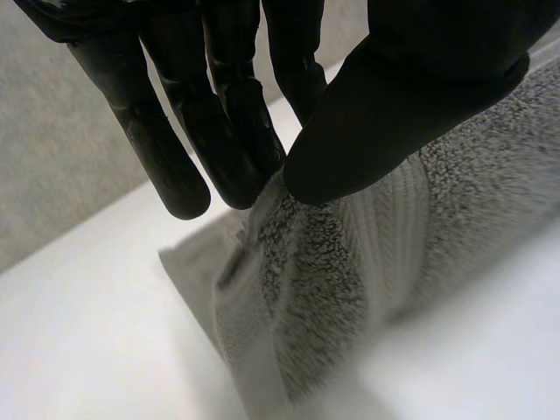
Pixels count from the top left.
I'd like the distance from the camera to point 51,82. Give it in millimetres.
Looks like 583mm.
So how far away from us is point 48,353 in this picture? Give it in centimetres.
Around 35.4cm.
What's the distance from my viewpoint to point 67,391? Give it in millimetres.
It's roughly 296mm from the lens.
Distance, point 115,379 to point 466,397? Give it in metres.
Close to 0.263m.
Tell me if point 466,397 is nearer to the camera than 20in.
Yes
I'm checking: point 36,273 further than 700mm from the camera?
No
